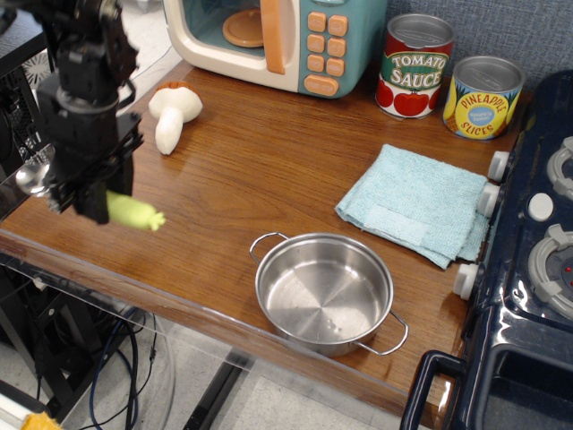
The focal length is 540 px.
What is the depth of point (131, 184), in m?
0.448
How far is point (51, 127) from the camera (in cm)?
39.0
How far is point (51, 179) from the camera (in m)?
0.372
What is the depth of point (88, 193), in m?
0.399
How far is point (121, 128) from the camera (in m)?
0.422
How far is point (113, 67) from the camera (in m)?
0.347
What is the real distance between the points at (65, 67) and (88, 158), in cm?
6.9
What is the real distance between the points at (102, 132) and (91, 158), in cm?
2.2
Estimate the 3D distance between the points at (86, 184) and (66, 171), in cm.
1.9
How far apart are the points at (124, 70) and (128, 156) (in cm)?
8.1
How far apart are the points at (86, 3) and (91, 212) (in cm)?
18.2
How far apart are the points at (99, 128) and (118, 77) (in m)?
0.042
